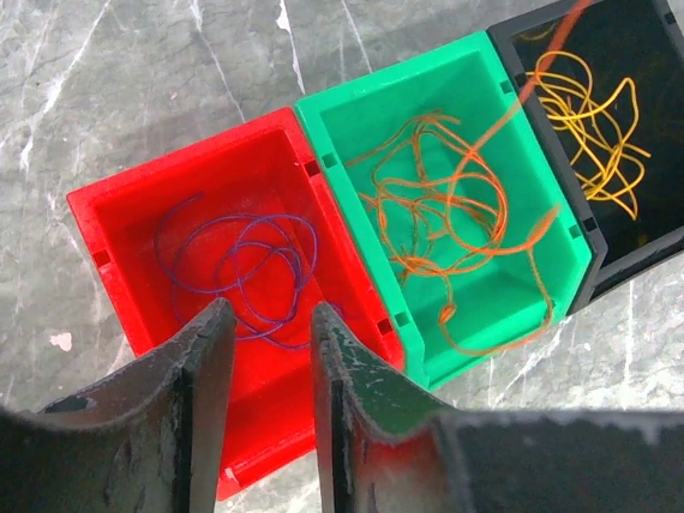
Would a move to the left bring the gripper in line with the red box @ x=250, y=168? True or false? true
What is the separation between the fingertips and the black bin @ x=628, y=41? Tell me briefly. It's 32.4 centimetres.
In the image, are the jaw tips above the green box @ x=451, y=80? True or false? False.
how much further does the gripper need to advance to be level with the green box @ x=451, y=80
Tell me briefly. I'd say 19.4 centimetres.
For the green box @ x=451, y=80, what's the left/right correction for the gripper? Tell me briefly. Just about 9.9 centimetres right.
